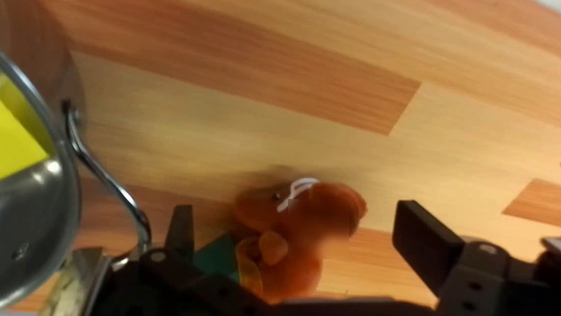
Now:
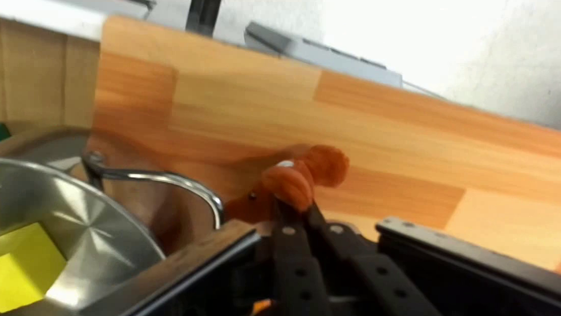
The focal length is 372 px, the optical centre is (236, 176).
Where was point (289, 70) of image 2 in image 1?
out of view
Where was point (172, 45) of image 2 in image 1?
out of view
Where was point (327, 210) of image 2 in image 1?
[234, 93]
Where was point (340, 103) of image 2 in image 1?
out of view
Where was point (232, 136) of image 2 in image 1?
out of view
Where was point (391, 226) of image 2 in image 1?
moved
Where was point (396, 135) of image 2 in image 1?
out of view
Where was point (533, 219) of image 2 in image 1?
[501, 134]
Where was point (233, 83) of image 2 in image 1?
out of view
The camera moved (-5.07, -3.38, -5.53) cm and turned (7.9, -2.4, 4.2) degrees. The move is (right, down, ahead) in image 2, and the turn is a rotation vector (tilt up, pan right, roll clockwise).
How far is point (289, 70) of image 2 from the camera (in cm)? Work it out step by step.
Same point in image 1: out of view, so can't triangulate
Estimated depth ≈ 18.4 cm
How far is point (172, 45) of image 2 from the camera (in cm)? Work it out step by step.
Same point in image 1: out of view, so can't triangulate
Estimated depth ≈ 17.3 cm
